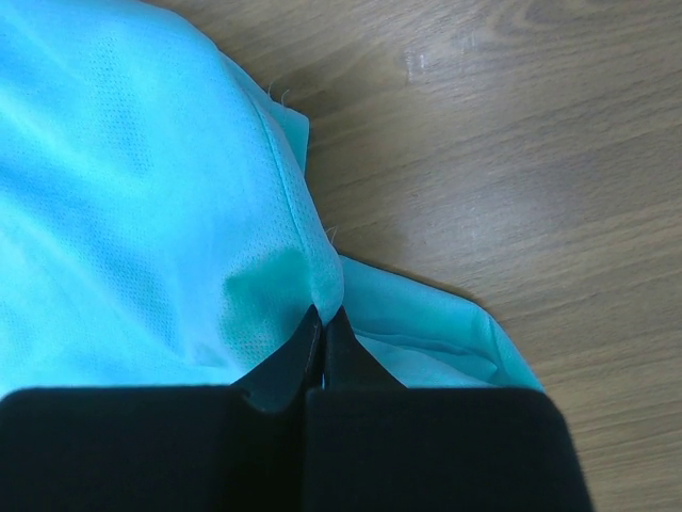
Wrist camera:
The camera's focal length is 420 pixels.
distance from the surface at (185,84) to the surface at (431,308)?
About 13.7 cm
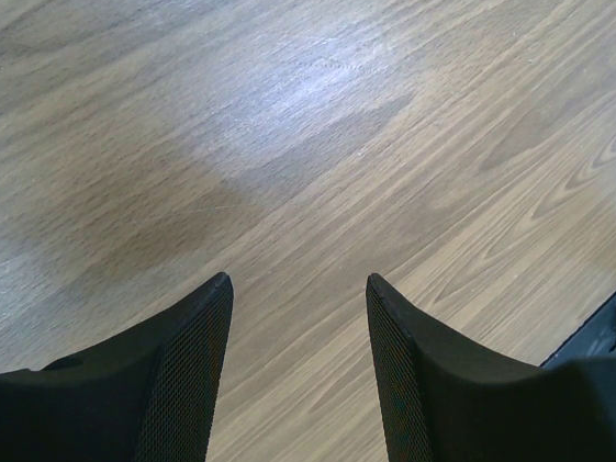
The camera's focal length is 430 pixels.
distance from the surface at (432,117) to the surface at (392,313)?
About 12.9 cm
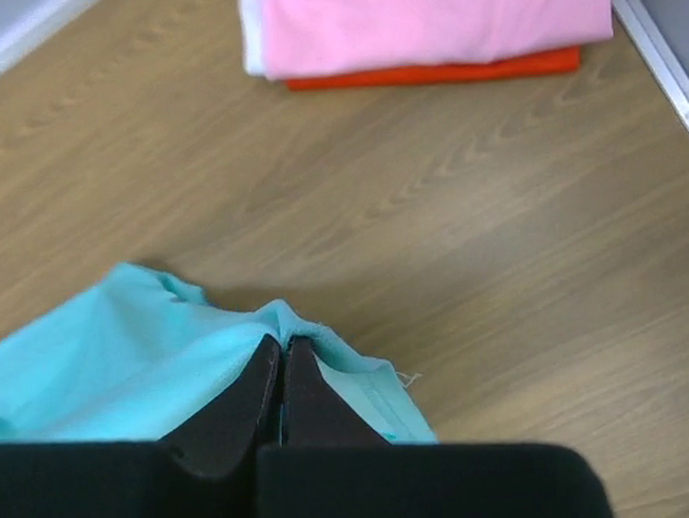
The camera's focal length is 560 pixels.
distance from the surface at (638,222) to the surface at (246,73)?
About 32.1 cm
